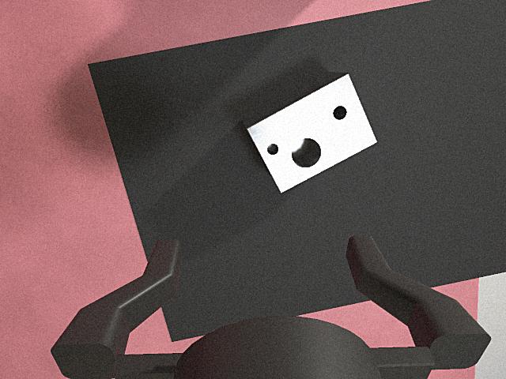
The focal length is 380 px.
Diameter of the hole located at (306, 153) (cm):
2.1
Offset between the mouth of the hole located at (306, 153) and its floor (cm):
2.9
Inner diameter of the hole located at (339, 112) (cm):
1.0
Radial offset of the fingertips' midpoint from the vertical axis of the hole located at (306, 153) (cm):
4.5
